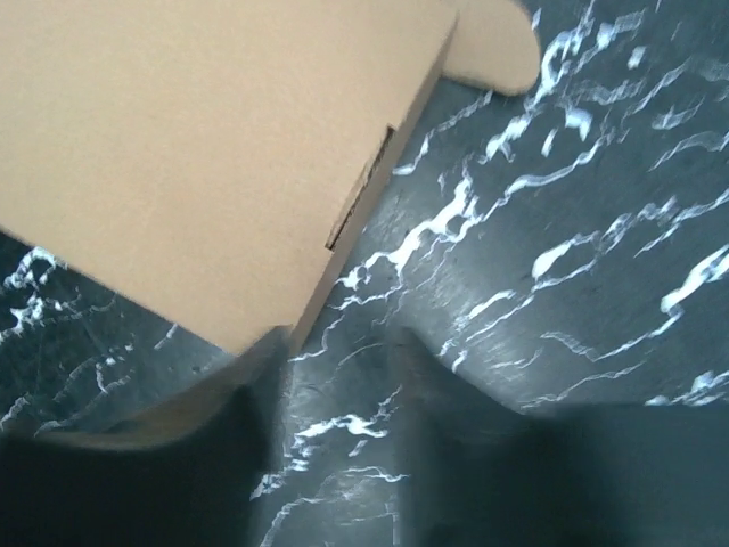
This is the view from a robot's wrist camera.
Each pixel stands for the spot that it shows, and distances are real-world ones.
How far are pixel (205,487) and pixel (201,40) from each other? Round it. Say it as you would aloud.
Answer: twenty-one centimetres
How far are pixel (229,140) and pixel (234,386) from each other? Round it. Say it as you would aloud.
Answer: fifteen centimetres
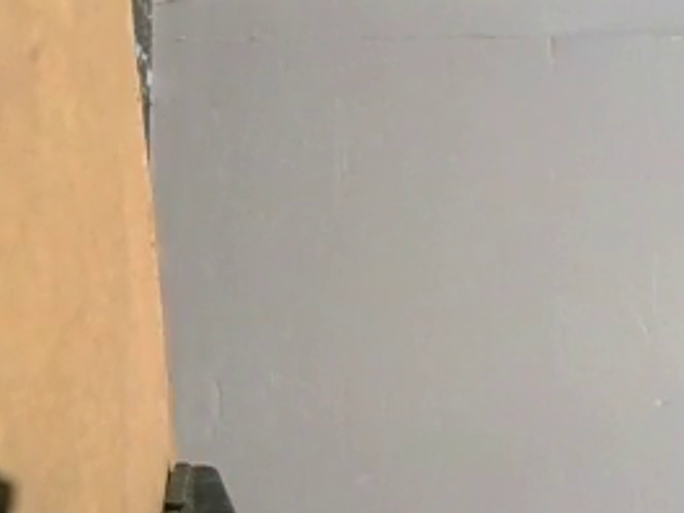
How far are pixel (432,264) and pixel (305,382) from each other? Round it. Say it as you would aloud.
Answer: ten centimetres
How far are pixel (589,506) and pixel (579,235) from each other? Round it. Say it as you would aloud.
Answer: fifteen centimetres
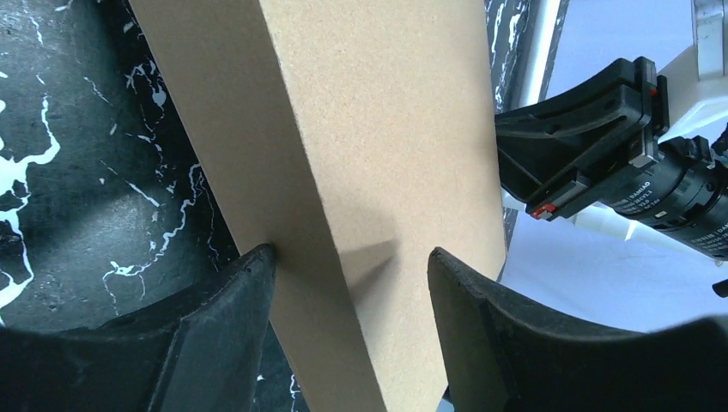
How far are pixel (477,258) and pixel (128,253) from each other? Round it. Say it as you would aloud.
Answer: nineteen centimetres
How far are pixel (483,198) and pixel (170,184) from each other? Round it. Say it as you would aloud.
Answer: eighteen centimetres
